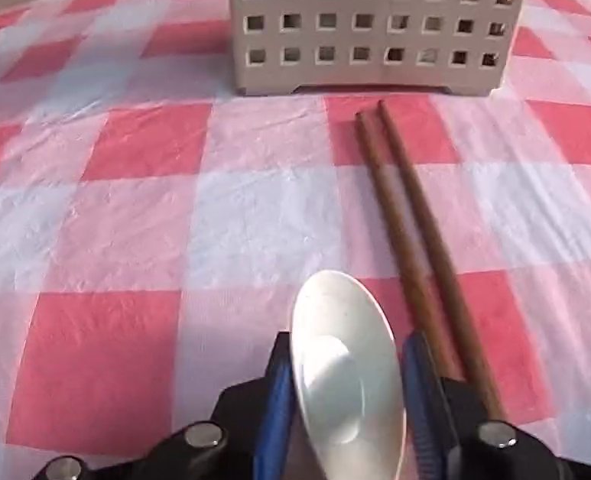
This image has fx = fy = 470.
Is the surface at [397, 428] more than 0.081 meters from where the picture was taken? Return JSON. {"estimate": true}
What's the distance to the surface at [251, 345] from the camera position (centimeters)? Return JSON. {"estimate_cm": 14.2}
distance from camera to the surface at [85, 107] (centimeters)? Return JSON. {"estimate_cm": 23.7}
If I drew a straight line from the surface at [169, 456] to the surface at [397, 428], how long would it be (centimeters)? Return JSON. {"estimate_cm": 6.2}
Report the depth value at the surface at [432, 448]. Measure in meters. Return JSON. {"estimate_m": 0.079}
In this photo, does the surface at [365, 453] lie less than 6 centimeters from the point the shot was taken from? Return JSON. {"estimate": false}
